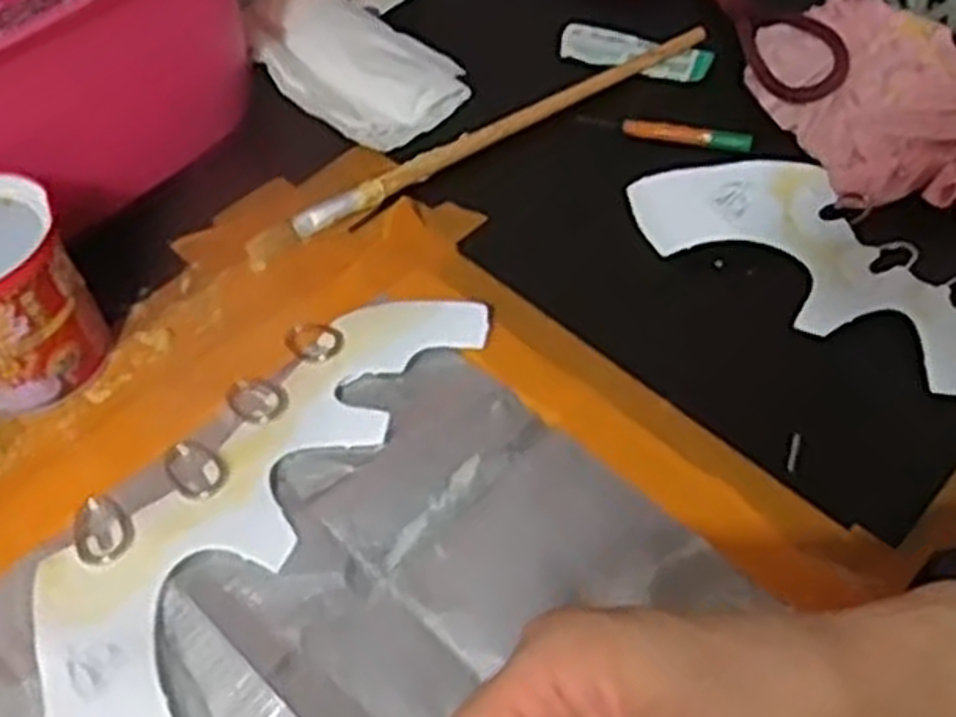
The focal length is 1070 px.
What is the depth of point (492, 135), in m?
0.542
